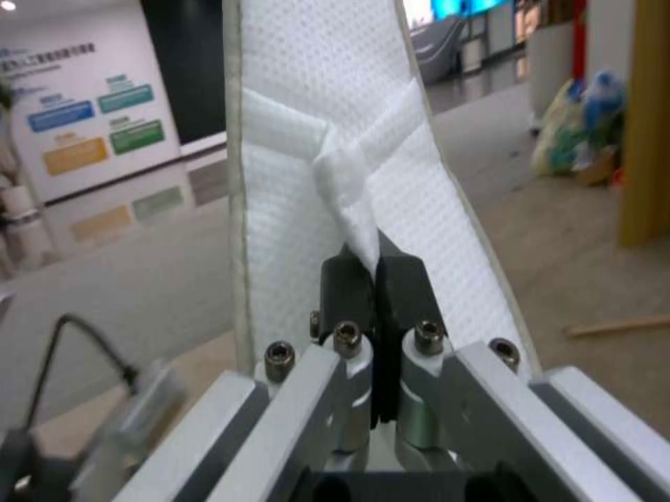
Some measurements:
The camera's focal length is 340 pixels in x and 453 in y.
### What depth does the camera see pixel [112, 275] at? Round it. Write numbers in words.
Two hundred thirteen centimetres.

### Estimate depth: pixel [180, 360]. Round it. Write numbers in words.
One hundred twelve centimetres.

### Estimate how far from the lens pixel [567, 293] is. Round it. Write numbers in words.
Ninety-one centimetres.

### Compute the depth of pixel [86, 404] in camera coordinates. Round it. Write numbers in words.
One hundred four centimetres.

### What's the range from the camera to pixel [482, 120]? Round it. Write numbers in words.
Two hundred ninety-eight centimetres.

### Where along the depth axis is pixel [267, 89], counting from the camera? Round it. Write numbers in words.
Seventeen centimetres.

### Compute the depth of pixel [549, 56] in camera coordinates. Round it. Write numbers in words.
One hundred ninety-one centimetres.

